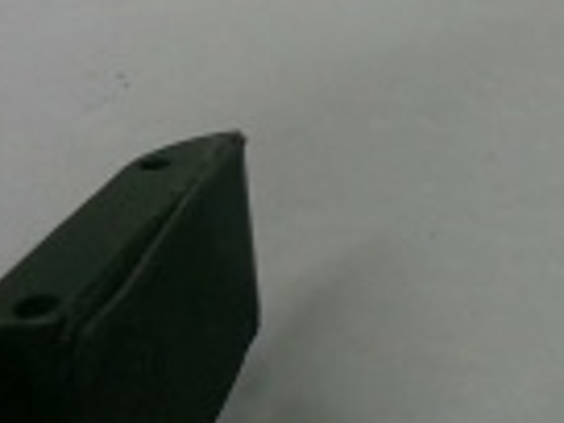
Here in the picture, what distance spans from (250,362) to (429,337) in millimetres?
21

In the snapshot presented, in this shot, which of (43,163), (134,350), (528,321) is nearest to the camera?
(134,350)

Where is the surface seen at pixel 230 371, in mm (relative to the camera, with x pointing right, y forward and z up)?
(-5, 108, -18)

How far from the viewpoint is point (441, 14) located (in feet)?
0.437

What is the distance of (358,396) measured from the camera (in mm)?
110

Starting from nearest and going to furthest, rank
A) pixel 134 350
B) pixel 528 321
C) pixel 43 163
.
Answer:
1. pixel 134 350
2. pixel 528 321
3. pixel 43 163

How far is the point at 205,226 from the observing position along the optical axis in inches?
3.43

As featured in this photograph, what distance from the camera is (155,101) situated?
135mm

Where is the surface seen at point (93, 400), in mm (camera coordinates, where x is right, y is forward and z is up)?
(-13, 71, -13)

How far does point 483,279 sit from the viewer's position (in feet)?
0.371

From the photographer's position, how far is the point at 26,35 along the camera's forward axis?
0.145 metres

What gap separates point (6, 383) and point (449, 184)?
0.066m

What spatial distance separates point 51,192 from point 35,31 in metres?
0.029

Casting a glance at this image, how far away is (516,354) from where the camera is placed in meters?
0.108

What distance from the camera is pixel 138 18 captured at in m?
0.143

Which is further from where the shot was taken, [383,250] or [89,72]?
[89,72]

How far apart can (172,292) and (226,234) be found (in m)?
0.011

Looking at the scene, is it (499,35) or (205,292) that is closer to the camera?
(205,292)

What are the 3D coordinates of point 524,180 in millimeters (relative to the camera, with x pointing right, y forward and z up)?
(32, 118, 4)

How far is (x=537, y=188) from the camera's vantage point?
117 millimetres

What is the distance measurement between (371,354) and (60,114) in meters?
0.057

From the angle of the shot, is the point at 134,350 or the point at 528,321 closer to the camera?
the point at 134,350

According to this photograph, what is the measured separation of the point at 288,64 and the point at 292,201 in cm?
2.3
